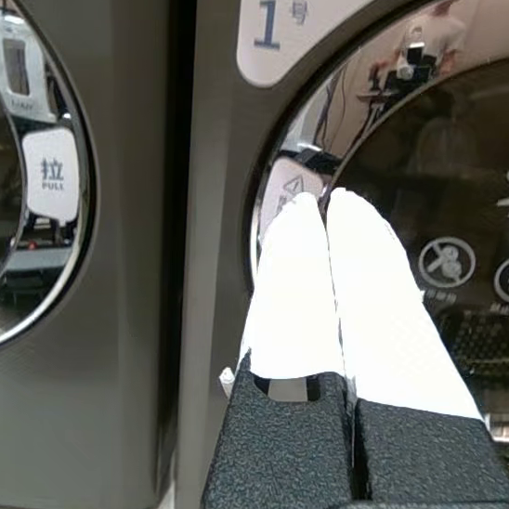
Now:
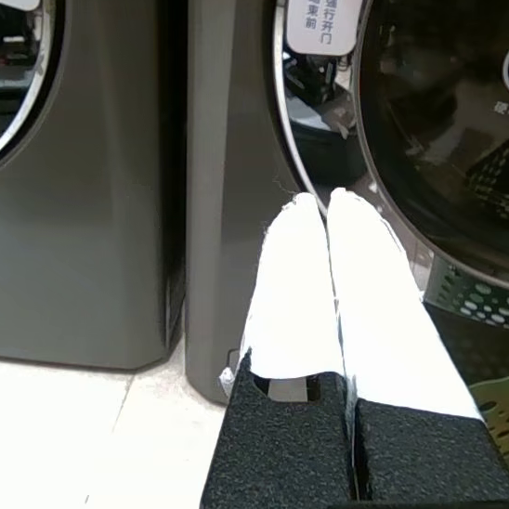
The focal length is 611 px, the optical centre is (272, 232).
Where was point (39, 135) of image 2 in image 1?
[67, 306]
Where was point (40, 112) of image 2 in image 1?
[70, 288]
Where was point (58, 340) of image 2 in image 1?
[59, 489]
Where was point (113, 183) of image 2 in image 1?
[121, 348]
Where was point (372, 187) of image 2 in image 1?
hidden
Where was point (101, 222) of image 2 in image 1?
[108, 380]
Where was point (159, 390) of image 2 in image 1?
out of view
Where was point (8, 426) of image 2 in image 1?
out of view
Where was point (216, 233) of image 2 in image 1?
[205, 389]
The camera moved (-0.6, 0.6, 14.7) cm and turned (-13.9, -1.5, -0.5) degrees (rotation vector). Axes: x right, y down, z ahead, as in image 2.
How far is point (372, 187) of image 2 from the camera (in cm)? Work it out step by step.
Same point in image 1: hidden, so can't triangulate
Depth ~ 50.2 cm
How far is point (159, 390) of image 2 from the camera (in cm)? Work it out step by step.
Same point in image 1: out of view, so can't triangulate
Depth ~ 82.6 cm
